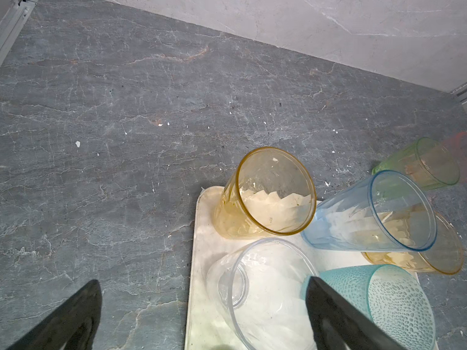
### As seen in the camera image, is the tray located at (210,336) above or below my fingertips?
below

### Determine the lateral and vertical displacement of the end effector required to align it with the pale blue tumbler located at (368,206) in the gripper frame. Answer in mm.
172 right, 37 down

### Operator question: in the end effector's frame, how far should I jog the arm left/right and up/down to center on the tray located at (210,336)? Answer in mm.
7 right, 200 down

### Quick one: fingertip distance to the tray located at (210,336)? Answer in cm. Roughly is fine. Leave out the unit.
22

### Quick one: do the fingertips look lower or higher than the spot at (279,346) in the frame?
higher

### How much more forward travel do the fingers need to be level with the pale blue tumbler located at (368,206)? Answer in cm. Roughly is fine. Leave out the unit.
12

